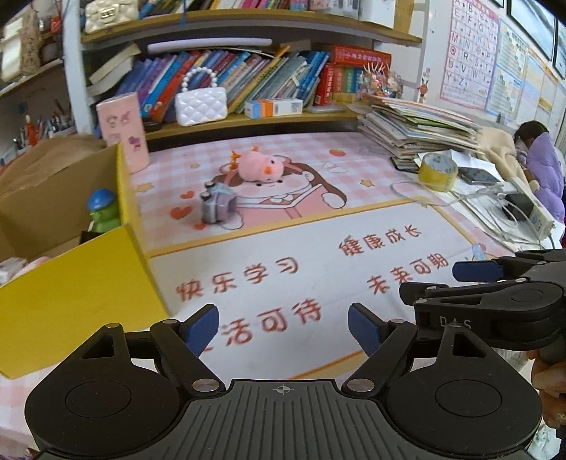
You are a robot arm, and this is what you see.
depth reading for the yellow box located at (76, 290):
16 centimeters
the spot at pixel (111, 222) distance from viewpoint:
28 centimeters
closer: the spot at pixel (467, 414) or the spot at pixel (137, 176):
the spot at pixel (467, 414)
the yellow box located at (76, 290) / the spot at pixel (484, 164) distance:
87 centimeters
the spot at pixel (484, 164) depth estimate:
56 centimeters
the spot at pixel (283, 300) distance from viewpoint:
27 centimeters
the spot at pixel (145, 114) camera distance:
56 centimeters
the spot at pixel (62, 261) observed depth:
14 centimeters
